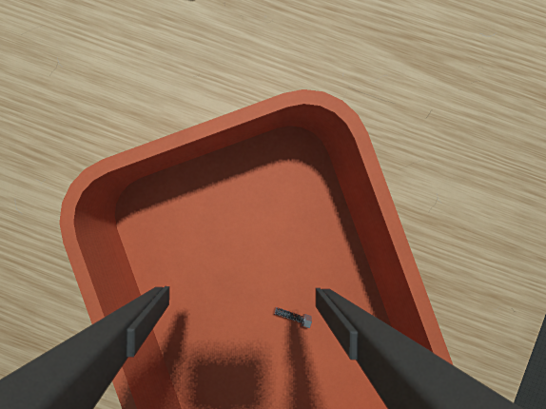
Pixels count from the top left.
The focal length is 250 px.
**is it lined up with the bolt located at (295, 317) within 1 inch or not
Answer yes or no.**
No.

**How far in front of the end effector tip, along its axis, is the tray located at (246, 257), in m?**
Approx. 0.058 metres.

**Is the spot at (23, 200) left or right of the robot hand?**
Left, judging by the image.

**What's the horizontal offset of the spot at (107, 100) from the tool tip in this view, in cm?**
Should be 9.7 centimetres left.

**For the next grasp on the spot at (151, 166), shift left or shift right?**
Confirmed: left.

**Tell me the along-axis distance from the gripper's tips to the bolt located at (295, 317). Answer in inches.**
Estimated 2.1 inches.

